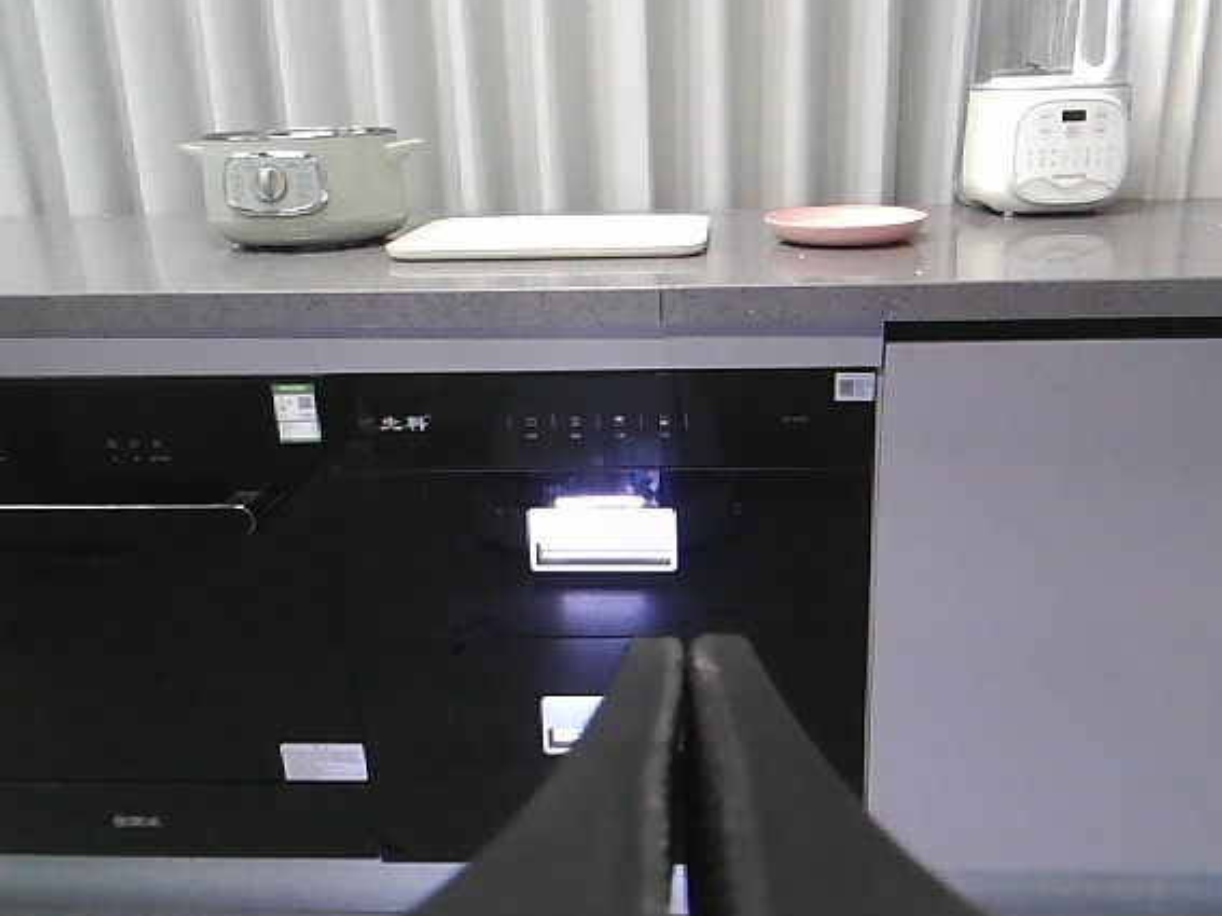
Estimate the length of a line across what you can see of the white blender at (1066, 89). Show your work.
True size ≈ 20.0 cm
Endpoints: (969, 88), (1127, 90)
Size in the image = √((1127 − 969)² + (90 − 88)²) = 158 px
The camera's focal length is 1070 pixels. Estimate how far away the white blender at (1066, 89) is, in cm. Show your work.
Depth = focal length × true size ÷ size in the image = 1070 × 20.0 ÷ 158 = 135.4 cm
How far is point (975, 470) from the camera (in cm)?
111.8
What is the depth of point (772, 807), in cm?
8.0
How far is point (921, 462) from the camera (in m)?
1.12
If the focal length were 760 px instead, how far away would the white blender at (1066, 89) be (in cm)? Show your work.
Depth = focal length × true size ÷ size in the image = 760 × 20.0 ÷ 158 = 96.2 cm
